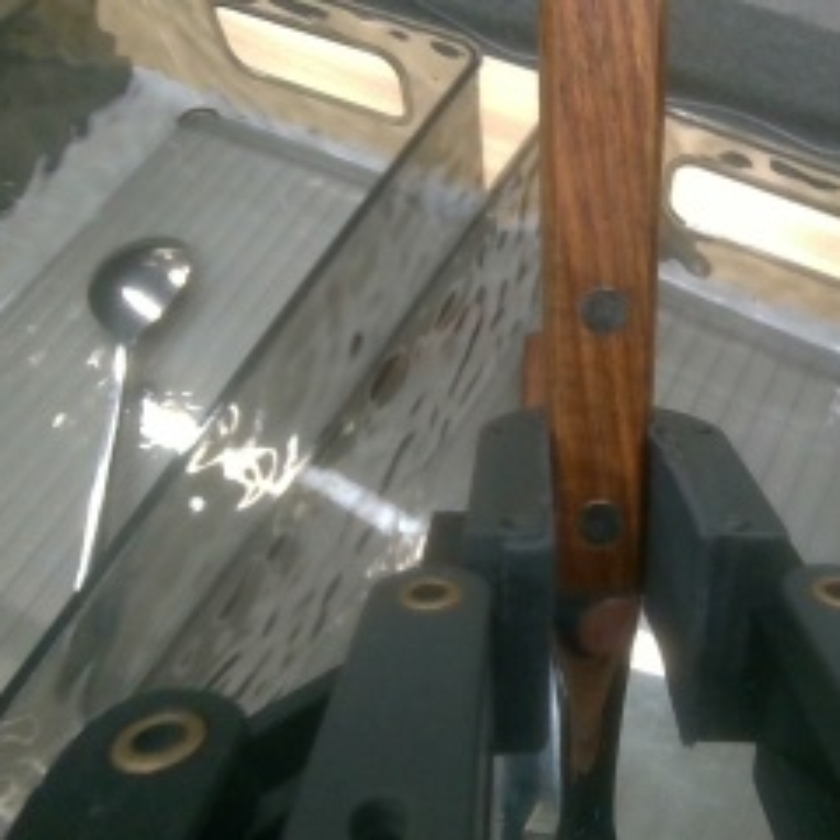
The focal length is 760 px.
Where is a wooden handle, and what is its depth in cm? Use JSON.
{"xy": [603, 40], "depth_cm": 7.5}
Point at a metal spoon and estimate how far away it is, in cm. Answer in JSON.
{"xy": [145, 274], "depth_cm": 29.2}
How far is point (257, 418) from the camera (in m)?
0.199
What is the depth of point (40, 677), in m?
0.158
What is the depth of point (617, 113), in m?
0.075
